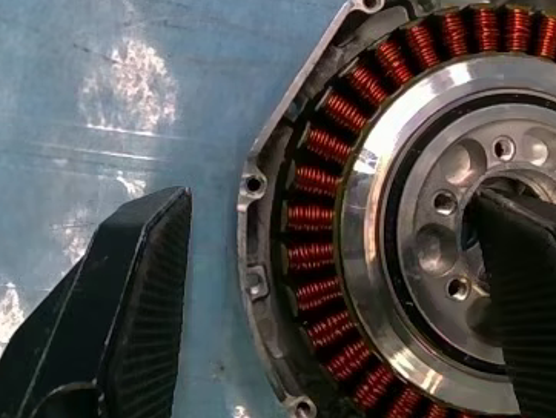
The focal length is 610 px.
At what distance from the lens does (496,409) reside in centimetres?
11.0

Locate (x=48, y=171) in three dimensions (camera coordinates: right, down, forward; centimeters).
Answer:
(-4.8, -0.8, 12.6)

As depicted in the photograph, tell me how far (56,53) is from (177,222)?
0.059m

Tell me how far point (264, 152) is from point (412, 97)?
0.027 metres

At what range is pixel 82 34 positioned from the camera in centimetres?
12.6

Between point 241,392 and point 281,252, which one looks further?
point 241,392

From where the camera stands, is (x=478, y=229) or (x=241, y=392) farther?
(x=241, y=392)

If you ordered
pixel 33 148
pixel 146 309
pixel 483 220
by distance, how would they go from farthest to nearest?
pixel 33 148, pixel 483 220, pixel 146 309

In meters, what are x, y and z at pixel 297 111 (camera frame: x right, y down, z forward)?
(0.003, -0.017, 0.107)

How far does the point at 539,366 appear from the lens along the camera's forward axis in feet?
0.267

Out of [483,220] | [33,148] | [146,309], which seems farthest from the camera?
[33,148]

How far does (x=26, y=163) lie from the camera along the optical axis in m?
0.125

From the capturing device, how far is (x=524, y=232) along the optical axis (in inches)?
3.40

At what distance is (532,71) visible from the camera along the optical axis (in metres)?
0.107

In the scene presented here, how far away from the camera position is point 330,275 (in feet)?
0.350

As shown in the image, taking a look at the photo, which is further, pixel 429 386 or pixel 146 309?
pixel 429 386

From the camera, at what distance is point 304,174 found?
106mm

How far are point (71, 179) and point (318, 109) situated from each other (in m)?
0.056

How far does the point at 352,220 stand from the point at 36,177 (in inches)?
2.64

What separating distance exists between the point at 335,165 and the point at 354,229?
0.012m

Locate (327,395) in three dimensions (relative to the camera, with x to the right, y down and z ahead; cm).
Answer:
(0.9, 3.3, 11.0)

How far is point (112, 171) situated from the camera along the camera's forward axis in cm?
12.8

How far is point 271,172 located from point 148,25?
48 millimetres
